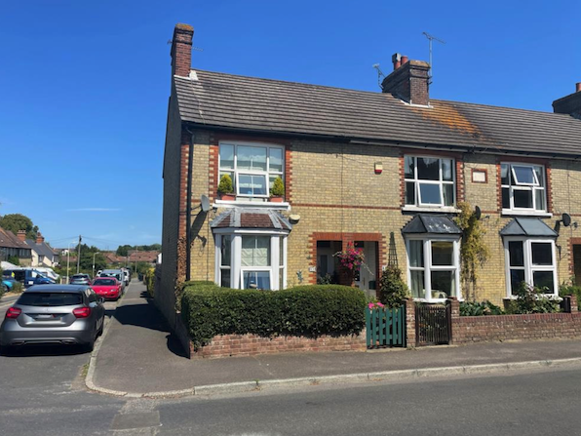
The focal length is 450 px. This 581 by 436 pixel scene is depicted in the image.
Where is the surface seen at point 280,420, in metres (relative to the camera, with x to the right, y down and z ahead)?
(-0.13, 2.54, 5.61)

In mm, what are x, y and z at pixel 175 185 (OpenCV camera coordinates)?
(-3530, -992, 13766)

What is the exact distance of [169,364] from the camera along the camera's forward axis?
8.66 metres

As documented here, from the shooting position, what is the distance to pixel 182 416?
580cm

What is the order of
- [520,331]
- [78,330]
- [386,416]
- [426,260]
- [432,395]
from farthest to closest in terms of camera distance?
[426,260]
[520,331]
[78,330]
[432,395]
[386,416]

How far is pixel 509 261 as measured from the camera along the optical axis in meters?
14.3

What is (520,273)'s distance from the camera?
47.0ft

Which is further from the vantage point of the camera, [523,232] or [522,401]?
[523,232]

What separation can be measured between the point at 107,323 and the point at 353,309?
881 centimetres

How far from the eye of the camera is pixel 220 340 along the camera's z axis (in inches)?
360

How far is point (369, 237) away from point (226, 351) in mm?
6019

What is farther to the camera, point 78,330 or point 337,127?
point 337,127

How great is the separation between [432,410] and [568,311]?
8.15m

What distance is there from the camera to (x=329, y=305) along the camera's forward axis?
973cm

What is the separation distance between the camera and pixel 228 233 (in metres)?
11.7

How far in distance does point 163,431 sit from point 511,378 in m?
6.12

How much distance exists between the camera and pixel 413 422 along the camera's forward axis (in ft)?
18.0

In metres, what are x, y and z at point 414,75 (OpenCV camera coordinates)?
(4.66, -5.33, 16.73)

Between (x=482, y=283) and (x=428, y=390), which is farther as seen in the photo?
(x=482, y=283)

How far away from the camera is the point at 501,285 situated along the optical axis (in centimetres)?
1417

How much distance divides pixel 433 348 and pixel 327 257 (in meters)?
5.59

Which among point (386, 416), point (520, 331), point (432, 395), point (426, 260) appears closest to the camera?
point (386, 416)

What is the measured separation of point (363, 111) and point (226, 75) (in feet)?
15.8
